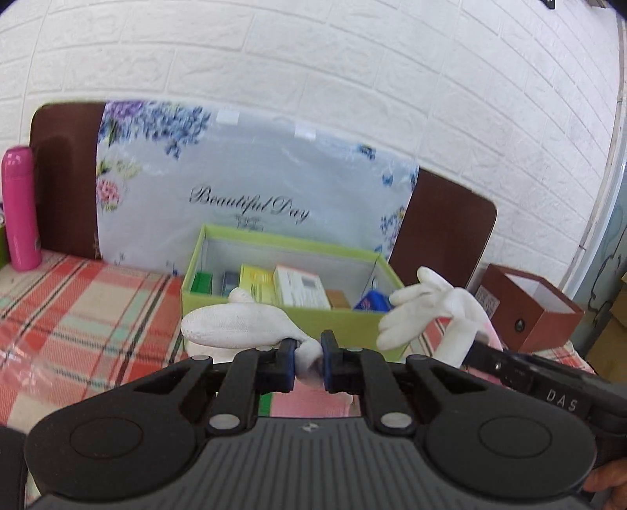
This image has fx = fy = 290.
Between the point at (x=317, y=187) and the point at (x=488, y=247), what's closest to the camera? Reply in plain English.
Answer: Weighing the point at (x=317, y=187) against the point at (x=488, y=247) for camera distance, the nearer is the point at (x=317, y=187).
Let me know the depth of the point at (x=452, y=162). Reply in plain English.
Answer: Measured from the camera, the point at (x=452, y=162) is 0.439 meters away.
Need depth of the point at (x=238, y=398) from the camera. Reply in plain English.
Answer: The point at (x=238, y=398) sits 0.070 meters from the camera.
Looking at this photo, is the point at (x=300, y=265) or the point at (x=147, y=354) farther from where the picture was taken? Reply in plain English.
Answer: Of the point at (x=300, y=265) and the point at (x=147, y=354), the one with the larger depth is the point at (x=300, y=265).
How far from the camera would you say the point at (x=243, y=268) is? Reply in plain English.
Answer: The distance between the lens and the point at (x=243, y=268) is 0.402 meters.
